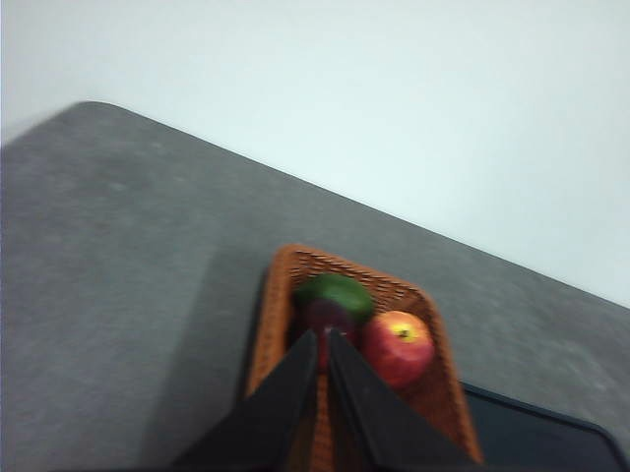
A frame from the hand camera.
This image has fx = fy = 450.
Report the depth value at the green fruit near 337,291. 0.448 m.
Using depth, how far is the green fruit near 337,291 from the point at 310,213? 0.259 m.
Compare the depth of the point at 367,43 and the point at 411,290. Which is farther? The point at 367,43.
